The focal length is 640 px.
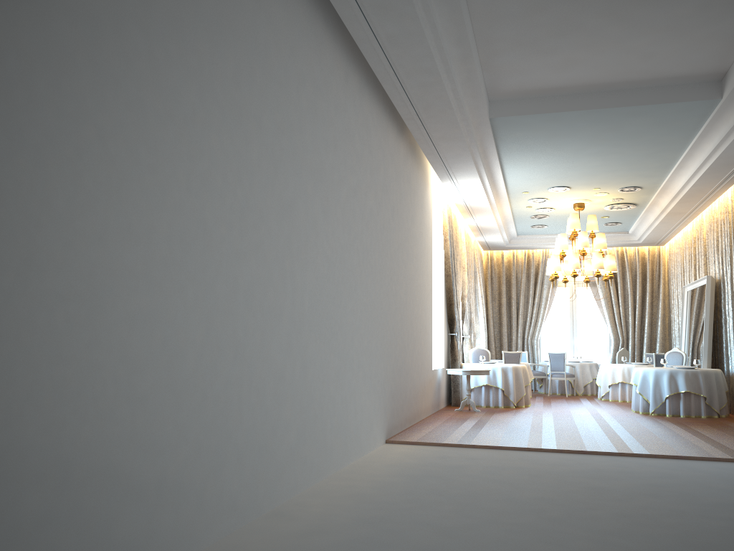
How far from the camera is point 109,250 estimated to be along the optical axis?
9.59 ft

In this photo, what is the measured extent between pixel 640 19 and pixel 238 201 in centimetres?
492

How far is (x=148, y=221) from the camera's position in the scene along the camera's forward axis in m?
3.21

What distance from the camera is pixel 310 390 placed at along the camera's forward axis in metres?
5.38

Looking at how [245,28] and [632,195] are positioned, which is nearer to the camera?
[245,28]

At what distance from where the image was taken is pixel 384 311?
7.95 m

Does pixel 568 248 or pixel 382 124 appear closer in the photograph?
pixel 382 124

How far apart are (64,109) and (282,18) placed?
8.83ft

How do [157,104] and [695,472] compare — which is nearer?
[157,104]

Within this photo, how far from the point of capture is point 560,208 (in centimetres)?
1434

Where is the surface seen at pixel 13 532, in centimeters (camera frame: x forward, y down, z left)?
(237, 96, 132)

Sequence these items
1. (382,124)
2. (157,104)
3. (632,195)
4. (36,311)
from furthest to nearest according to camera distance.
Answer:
(632,195), (382,124), (157,104), (36,311)

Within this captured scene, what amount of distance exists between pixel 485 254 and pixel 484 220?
4616 mm

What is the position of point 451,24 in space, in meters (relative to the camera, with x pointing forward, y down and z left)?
(6.17, -2.44, -0.82)

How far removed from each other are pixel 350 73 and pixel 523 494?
445 centimetres

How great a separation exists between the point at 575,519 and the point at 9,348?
375 centimetres

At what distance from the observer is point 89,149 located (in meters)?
2.81

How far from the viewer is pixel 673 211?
1329cm

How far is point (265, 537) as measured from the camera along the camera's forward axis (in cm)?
392

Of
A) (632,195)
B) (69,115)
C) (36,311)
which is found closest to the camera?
(36,311)

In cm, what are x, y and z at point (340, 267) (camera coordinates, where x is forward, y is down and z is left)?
(624, -7, 26)

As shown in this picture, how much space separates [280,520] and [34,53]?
3.19 m

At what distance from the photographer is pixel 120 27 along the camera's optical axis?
3.03m
